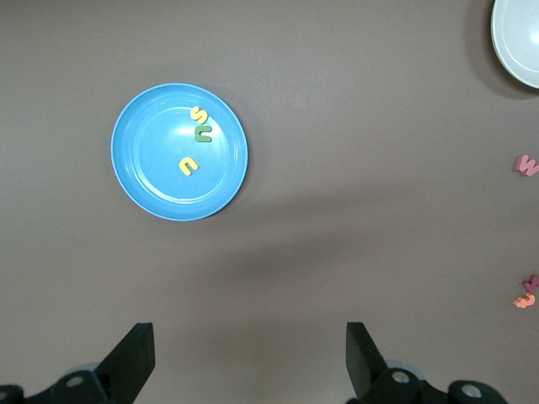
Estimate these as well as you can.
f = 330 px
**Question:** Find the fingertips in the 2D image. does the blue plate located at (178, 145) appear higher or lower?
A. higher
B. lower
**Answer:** A.

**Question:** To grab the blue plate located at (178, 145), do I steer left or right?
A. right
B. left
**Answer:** B.

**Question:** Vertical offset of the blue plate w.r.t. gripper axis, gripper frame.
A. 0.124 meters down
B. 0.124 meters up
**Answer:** B.

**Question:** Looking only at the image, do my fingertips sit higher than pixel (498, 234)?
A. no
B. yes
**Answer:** A.

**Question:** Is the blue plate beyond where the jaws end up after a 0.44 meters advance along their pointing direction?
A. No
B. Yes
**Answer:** A.

